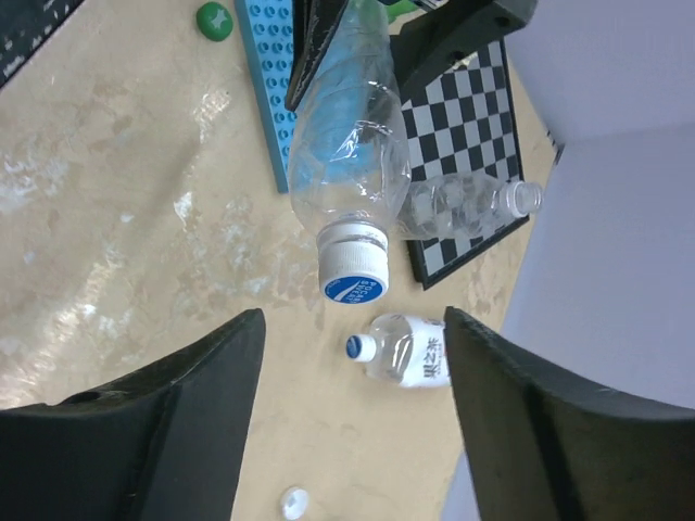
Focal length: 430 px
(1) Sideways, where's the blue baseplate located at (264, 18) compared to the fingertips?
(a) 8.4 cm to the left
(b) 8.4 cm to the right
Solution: (a)
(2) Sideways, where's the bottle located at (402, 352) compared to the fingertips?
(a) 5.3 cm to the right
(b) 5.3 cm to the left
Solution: (a)
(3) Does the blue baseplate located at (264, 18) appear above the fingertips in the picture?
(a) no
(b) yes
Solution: (b)
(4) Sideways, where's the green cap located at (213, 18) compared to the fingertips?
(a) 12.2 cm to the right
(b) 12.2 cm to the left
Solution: (b)
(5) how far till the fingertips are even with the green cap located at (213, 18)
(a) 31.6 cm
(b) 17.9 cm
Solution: (a)
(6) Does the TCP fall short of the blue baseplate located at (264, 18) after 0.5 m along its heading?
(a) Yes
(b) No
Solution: (b)
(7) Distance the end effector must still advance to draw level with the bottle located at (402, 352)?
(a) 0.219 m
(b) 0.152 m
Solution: (b)
